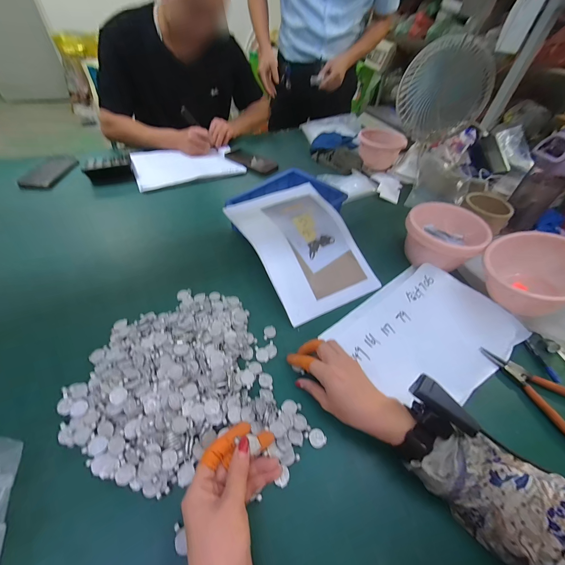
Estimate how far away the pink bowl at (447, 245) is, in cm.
55.8
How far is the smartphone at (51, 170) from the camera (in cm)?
73.4
